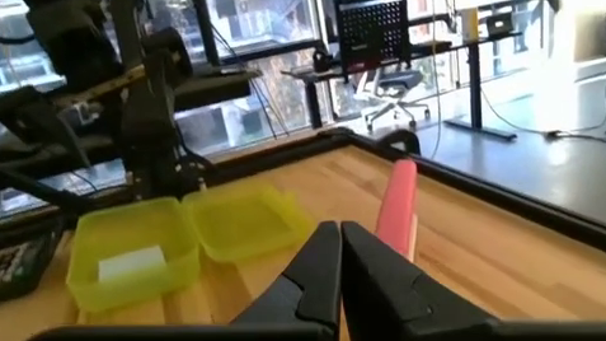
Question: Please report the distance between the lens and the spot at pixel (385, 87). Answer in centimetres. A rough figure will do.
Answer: 373 cm

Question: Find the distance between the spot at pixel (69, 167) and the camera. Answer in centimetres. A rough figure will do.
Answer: 101 cm

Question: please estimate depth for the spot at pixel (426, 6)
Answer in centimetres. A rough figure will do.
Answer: 365 cm

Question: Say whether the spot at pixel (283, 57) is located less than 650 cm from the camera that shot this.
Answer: yep

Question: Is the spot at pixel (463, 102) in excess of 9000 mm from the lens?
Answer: nope

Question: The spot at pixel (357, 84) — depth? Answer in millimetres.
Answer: 3714 mm

